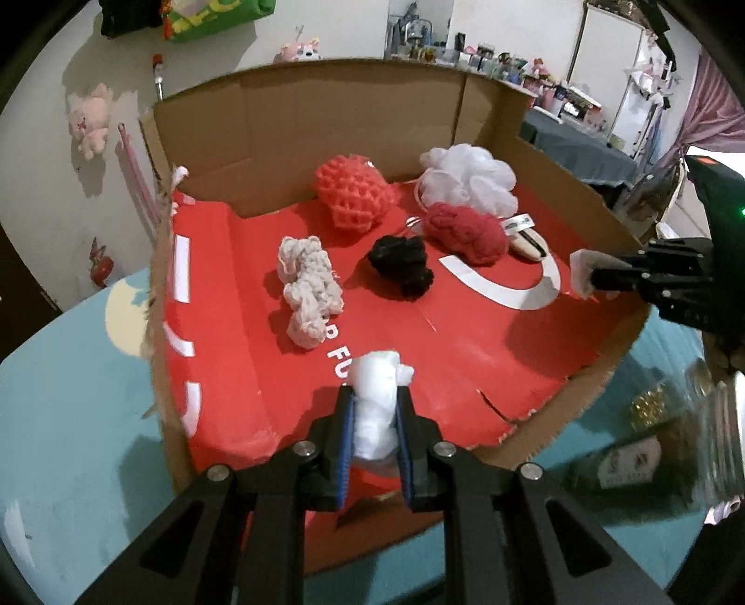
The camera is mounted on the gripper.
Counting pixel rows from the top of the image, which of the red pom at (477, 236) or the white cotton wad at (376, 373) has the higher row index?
the white cotton wad
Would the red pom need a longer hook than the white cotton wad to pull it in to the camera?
yes
